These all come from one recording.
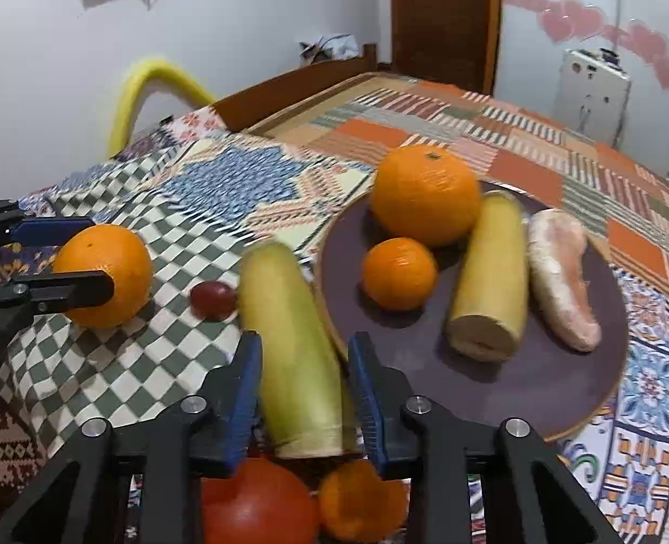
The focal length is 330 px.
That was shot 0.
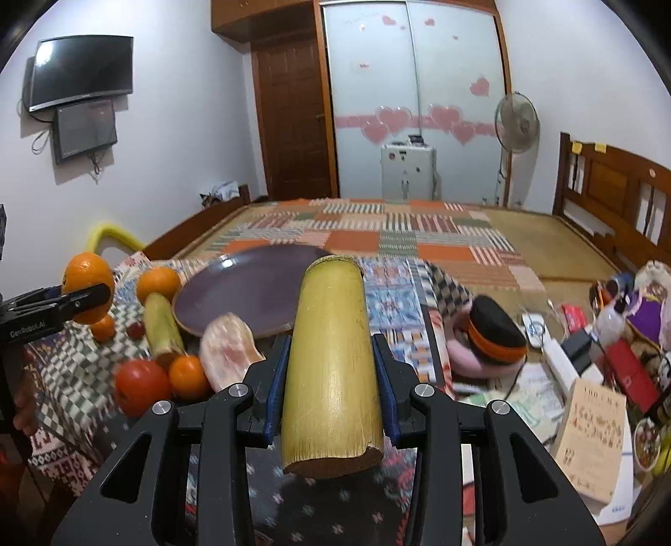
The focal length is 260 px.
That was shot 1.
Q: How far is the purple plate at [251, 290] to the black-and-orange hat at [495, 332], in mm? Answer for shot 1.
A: distance from the purple plate at [251, 290] to the black-and-orange hat at [495, 332] is roughly 334 mm
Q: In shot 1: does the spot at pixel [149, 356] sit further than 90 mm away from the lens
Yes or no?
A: yes
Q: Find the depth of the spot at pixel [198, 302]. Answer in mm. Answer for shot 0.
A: Measured from the camera, the spot at pixel [198, 302] is 174 mm away.
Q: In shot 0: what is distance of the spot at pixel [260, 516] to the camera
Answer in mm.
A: The camera's distance to the spot at pixel [260, 516] comes out to 75 mm.
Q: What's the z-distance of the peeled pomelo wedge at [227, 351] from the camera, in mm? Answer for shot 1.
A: The peeled pomelo wedge at [227, 351] sits 172 mm from the camera.
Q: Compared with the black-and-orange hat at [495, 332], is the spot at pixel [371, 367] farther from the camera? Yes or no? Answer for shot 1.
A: no
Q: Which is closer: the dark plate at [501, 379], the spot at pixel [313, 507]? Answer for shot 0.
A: Comparing the dark plate at [501, 379] and the spot at pixel [313, 507], the smaller distance from the camera belongs to the spot at pixel [313, 507].
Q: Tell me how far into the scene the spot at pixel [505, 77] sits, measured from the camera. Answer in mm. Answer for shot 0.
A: The camera is separated from the spot at pixel [505, 77] by 1522 mm.
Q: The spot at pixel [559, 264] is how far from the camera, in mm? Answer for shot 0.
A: The estimated depth of the spot at pixel [559, 264] from the camera is 159 mm.
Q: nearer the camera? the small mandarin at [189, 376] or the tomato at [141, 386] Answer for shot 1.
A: Out of the small mandarin at [189, 376] and the tomato at [141, 386], closest to the camera is the tomato.
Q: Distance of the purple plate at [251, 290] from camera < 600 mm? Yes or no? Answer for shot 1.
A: yes
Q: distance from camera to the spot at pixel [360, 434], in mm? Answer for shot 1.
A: The spot at pixel [360, 434] sits 67 mm from the camera.
